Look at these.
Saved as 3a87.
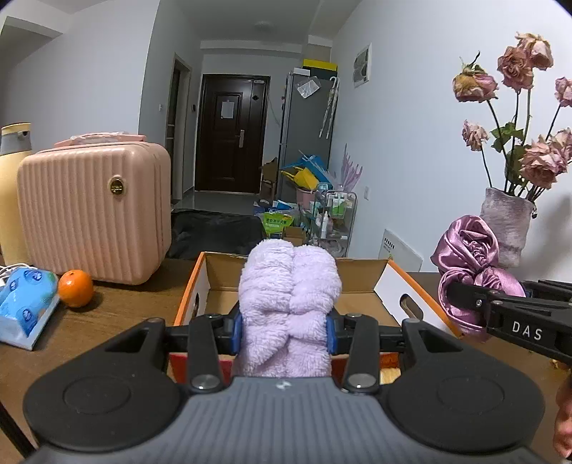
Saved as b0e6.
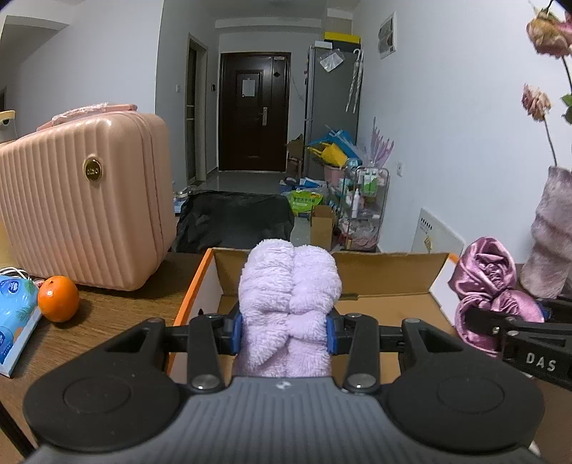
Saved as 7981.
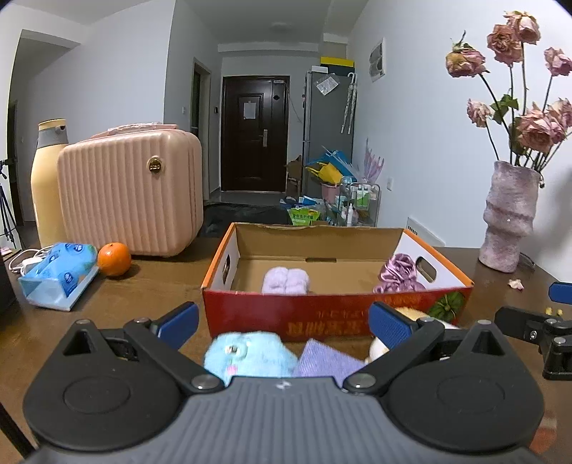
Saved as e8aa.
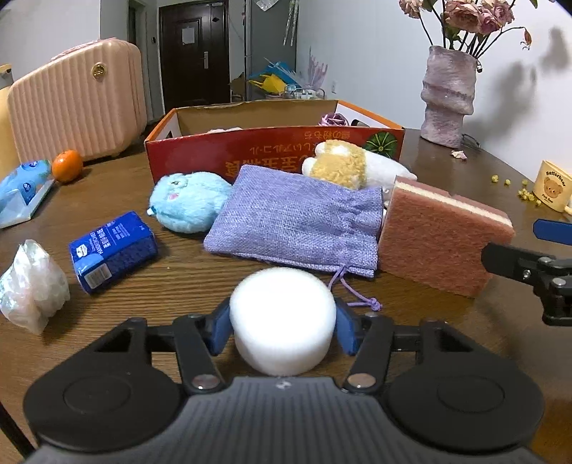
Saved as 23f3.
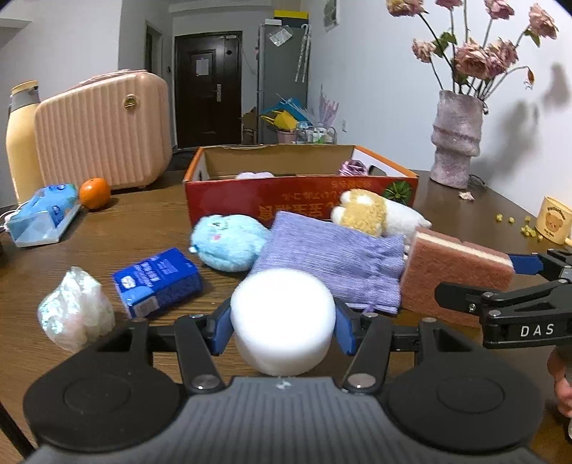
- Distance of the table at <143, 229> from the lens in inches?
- 13.7 in
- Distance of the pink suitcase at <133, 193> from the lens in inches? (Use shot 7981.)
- 16.5 in
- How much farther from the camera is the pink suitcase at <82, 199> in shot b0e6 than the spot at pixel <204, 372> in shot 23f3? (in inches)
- 7.4 in
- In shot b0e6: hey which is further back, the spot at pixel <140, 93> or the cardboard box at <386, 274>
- the spot at pixel <140, 93>
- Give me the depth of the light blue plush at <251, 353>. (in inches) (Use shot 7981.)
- 9.0 in
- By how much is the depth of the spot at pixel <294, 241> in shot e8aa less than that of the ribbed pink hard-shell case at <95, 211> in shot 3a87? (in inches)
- 5.6 in
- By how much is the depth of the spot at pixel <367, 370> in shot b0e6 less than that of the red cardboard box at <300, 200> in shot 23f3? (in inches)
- 10.8 in
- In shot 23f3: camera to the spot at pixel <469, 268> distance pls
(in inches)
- 7.2 in
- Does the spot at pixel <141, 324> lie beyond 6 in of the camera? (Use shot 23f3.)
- no
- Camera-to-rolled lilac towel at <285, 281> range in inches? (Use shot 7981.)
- 13.1 in
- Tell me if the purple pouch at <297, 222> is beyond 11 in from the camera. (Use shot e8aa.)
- no
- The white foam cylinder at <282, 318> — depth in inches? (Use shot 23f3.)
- 4.7 in
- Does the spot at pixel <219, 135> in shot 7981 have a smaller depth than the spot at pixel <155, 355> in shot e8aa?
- no
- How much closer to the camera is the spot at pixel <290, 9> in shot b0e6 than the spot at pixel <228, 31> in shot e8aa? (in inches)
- 20.1 in
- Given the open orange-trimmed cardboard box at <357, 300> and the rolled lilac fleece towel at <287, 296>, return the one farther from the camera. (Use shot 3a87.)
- the open orange-trimmed cardboard box
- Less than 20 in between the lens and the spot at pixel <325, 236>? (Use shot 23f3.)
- yes
